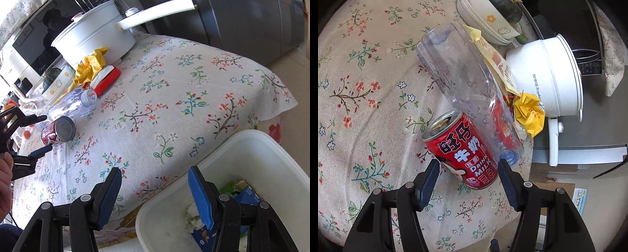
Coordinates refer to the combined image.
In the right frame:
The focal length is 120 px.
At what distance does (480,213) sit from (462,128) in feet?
0.62

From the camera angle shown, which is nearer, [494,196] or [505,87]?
[505,87]

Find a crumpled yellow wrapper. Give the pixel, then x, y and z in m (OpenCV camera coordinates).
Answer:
[528,114], at (0.131, -0.036, 0.239)

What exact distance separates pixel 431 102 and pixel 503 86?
12.9 centimetres

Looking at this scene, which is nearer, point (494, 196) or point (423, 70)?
point (423, 70)

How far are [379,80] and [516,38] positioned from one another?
35.5 centimetres

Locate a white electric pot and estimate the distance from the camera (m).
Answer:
(546, 77), 0.200 m

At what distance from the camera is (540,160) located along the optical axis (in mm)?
487

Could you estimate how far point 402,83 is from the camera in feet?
0.37

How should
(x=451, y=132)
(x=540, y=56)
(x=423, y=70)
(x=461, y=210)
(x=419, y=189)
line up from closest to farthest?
(x=419, y=189) < (x=451, y=132) < (x=423, y=70) < (x=461, y=210) < (x=540, y=56)

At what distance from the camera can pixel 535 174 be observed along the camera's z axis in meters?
1.14

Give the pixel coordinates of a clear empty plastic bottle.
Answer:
(461, 85)

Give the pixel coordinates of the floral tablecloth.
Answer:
(367, 96)

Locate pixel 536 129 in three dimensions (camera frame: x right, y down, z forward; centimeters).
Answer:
(15.6, -0.3, 24.3)

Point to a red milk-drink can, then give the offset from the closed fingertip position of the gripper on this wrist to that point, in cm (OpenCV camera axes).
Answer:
[461,151], offset (-0.7, -1.7, -2.6)

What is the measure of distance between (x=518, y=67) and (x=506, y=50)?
0.12 meters

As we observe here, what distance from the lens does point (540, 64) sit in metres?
0.20

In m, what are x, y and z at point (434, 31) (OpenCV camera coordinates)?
(-0.034, -0.098, 0.083)

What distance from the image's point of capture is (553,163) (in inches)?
14.78

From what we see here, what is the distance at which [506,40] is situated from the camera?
0.21 metres

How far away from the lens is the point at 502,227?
26.0 cm

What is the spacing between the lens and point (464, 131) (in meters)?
0.10
